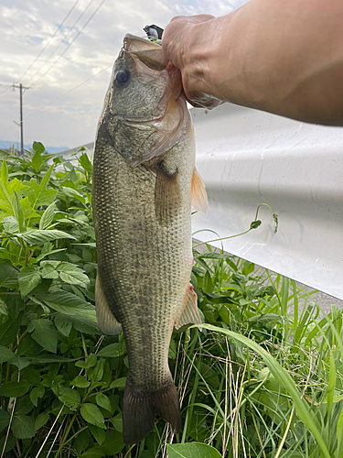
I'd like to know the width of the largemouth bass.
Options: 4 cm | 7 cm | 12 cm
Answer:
12 cm
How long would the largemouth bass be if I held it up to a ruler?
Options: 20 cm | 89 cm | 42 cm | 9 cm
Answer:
42 cm
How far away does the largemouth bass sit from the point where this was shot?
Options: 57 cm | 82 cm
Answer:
57 cm
